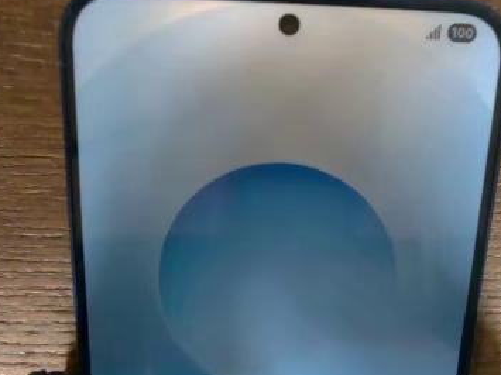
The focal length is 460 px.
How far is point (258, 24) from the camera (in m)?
0.071
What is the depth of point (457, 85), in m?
0.075
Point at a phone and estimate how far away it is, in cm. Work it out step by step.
Position in the image: (285, 114)
Edges: (72, 235), (487, 235)
Size in pixels = 487 − 72 = 415 px
True size ≈ 7.3 cm
Depth = focal length × true size ÷ size in pixels = 460 × 7.3 ÷ 415 = 8.1 cm
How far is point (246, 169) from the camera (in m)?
0.077
